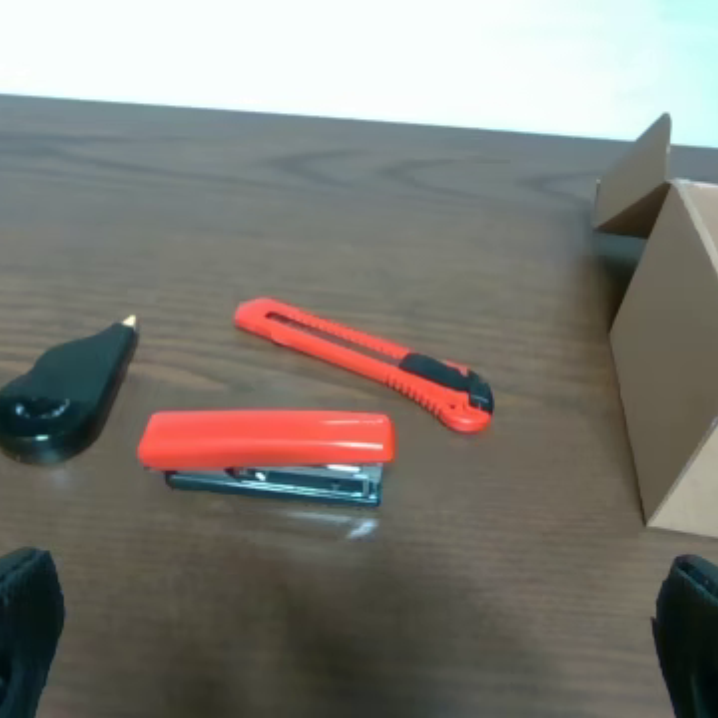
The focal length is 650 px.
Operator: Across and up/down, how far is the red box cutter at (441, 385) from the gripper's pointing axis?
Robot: right 4.2 centimetres and down 7.9 centimetres
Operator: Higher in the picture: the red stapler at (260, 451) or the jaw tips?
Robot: the red stapler at (260, 451)
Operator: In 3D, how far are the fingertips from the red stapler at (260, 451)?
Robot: 16.5 centimetres
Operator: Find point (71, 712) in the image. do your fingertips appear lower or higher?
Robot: higher
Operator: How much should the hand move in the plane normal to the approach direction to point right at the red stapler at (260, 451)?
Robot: left 3.8 centimetres and down 7.3 centimetres
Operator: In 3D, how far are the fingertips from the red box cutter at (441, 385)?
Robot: 22.9 centimetres
